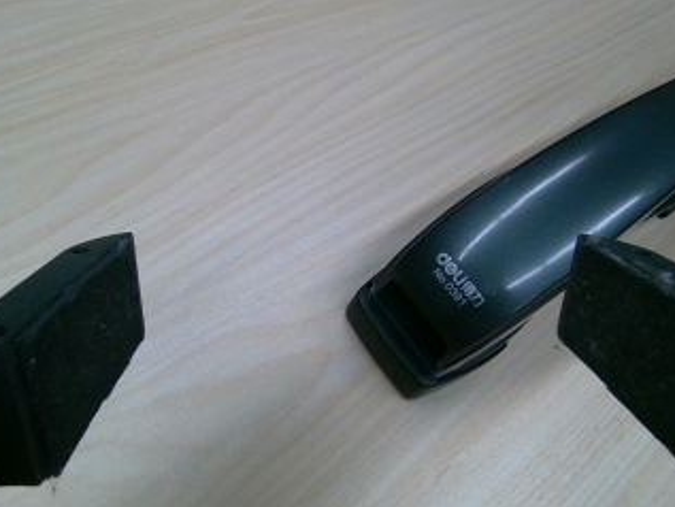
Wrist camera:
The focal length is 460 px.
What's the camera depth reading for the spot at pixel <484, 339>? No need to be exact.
~151 millimetres
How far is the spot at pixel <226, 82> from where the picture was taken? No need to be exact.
~244 millimetres
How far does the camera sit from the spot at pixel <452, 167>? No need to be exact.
~243 millimetres
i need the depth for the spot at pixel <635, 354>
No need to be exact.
~80 millimetres
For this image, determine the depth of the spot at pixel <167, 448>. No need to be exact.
~153 millimetres
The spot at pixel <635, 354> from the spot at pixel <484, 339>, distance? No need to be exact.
~72 millimetres
